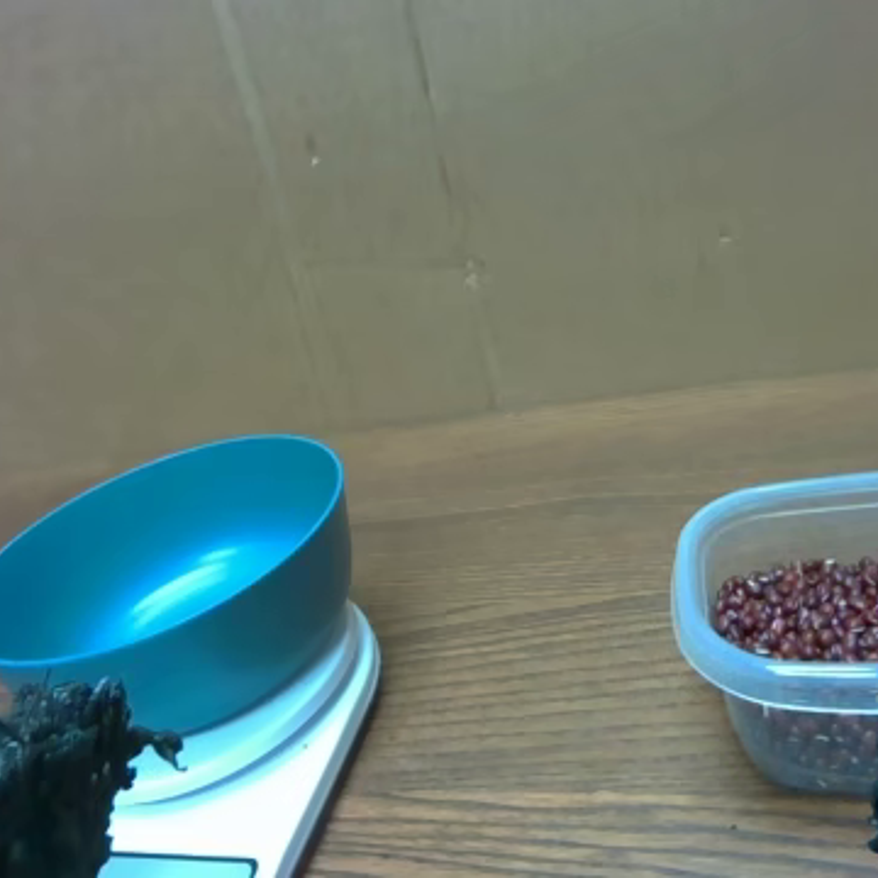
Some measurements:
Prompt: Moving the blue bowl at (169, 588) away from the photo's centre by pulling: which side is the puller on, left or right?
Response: left

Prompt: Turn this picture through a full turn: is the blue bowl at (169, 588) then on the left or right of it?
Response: left

